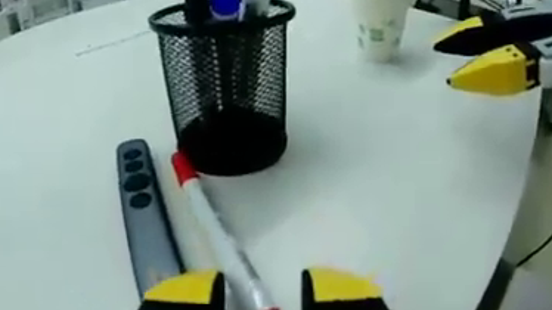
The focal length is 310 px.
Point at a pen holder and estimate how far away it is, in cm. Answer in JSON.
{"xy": [223, 67], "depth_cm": 15.8}
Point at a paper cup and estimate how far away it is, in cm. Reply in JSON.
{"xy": [384, 3], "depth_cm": 31.0}
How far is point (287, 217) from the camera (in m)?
0.166
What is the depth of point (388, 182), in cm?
18.4
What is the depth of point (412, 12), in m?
0.648
